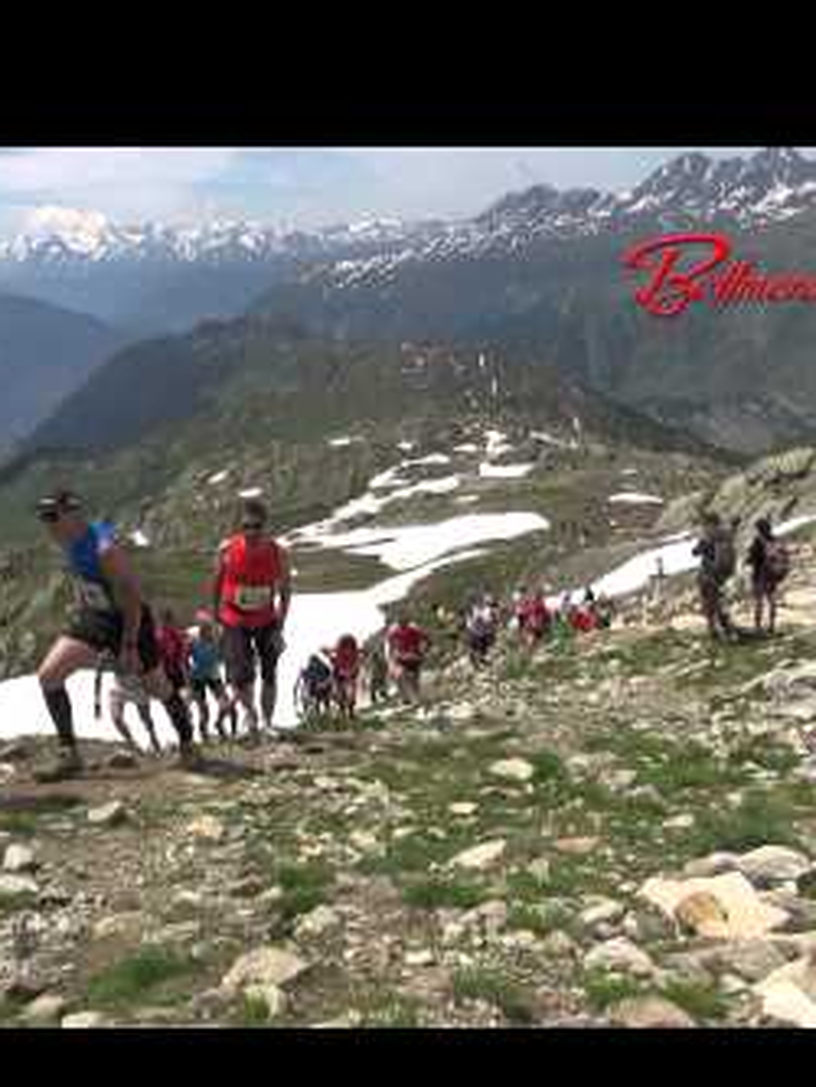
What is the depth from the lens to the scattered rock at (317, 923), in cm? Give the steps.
Edges: (293, 935), (338, 911)
Actual size across the view ≈ 36.0 cm
Size in pixels = √((338 - 293)² + (935 - 911)²) = 51 px
Focal length ≈ 1160 px
Depth = focal length · actual size / size in pixels = 1160 · 36.0 / 51 = 818.8 cm
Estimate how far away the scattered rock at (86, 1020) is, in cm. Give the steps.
Edges: (60, 1021), (105, 1018)
Actual size across the view ≈ 26.6 cm
Size in pixels = √((105 - 60)² + (1021 - 1018)²) = 45 px
Depth = focal length · actual size / size in pixels = 1160 · 26.6 / 45 = 685.7 cm
